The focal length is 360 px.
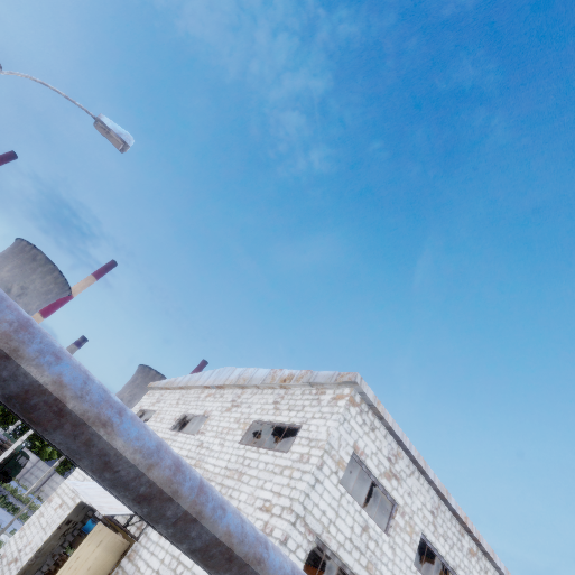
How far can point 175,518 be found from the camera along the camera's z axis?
339 centimetres

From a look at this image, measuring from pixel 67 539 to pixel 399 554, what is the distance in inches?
550

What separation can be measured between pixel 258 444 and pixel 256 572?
1803 centimetres

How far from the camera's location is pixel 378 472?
1171 cm

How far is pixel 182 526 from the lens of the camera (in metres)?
3.42

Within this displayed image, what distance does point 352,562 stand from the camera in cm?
1024

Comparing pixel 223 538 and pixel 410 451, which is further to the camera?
pixel 410 451

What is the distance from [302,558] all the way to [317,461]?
7.48 feet

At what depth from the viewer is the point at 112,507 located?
1298 cm

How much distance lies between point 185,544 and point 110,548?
1099 centimetres

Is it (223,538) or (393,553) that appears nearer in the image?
(223,538)

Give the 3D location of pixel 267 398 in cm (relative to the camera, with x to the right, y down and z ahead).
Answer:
(-80, 455, 1471)

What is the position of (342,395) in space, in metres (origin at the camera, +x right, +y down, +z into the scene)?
(1.84, 3.58, 11.88)

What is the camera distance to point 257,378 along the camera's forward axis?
16.0 meters

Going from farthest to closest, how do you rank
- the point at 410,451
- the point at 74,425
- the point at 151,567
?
1. the point at 410,451
2. the point at 151,567
3. the point at 74,425

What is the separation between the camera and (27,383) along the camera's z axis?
2894mm

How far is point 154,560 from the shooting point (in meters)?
11.2

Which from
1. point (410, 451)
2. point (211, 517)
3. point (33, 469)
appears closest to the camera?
point (211, 517)

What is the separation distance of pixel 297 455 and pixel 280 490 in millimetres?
1074

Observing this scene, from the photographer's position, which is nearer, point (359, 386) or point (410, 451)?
point (359, 386)

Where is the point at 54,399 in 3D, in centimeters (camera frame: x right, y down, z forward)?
(-189, 91, 297)

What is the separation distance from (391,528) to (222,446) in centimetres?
652

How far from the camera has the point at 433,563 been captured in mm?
18734
